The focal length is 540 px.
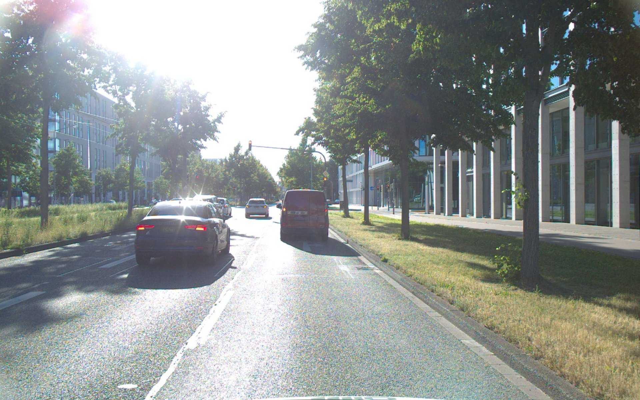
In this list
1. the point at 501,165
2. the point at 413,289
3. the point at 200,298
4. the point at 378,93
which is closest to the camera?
the point at 200,298

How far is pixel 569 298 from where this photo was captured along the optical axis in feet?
25.2

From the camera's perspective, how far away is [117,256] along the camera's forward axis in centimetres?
1314

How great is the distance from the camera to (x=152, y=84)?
27121 mm

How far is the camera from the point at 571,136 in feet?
92.9

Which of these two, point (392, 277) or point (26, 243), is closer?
point (392, 277)

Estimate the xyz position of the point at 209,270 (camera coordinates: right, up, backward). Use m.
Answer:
(-2.33, -1.41, -10.86)

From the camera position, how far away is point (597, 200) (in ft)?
106

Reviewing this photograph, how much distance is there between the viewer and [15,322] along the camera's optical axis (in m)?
6.34

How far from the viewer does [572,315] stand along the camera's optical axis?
6.36 meters

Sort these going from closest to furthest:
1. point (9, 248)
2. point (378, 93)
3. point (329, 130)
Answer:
point (9, 248) → point (378, 93) → point (329, 130)

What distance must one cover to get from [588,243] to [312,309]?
500 inches

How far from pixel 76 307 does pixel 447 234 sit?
15.2 m

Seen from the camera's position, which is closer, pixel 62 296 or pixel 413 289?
pixel 62 296

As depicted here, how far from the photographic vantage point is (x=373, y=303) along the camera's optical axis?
774 centimetres

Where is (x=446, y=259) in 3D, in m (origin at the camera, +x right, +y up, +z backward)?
(2.74, -1.35, -12.14)

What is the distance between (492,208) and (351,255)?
91.2 ft

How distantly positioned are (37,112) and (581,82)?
1549 cm

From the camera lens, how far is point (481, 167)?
42921 millimetres

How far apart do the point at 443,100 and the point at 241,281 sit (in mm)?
12518

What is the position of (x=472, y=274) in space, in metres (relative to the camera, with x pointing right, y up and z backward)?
(2.66, -1.34, -9.75)

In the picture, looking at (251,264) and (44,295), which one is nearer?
(44,295)

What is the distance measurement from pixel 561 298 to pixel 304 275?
453 cm
